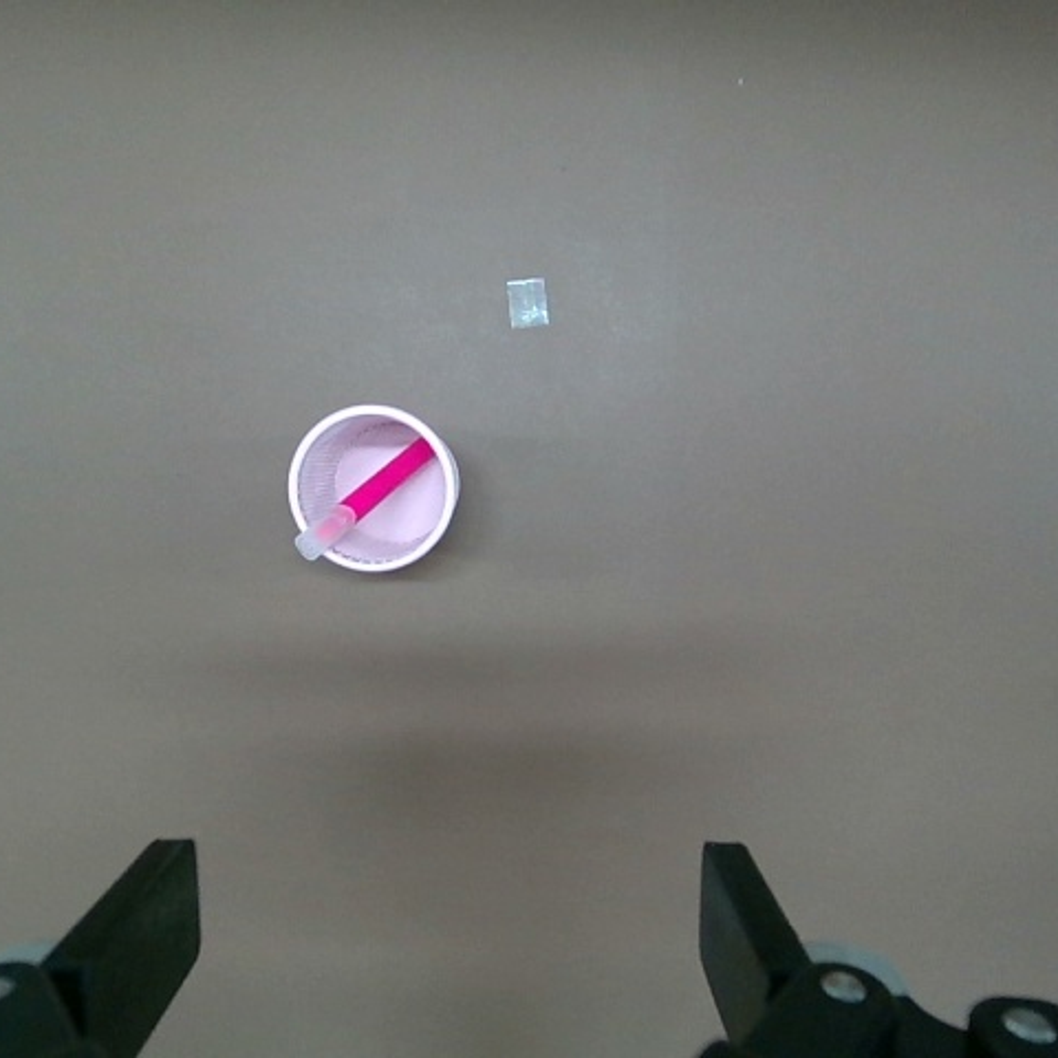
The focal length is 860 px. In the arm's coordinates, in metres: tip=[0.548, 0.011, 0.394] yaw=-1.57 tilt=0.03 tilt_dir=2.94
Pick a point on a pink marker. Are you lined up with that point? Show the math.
Pink marker: at (340, 523)
Spot straight below the gripper: (495, 563)
Offset right in the picture: about -0.081 m
Offset up in the picture: about 0.037 m
Picture right, in the arm's axes = (cos(yaw), sin(yaw)) = (cos(-1.57), sin(-1.57)) = (0.001, -1.000)
Picture up, in the arm's axes = (-sin(yaw), cos(yaw)) = (1.000, 0.001)
Move = offset right * picture right + offset up * picture up = -0.081 * (0.001, -1.000) + 0.037 * (1.000, 0.001) = (0.037, 0.081) m
New position = tip + move = (0.548, 0.011) + (0.037, 0.081) = (0.585, 0.092) m
Distance to move = sqrt(0.037^2 + 0.081^2) = 0.089 m
Lined up (within 0.02 m)? 0.089 >= 0.02, so no
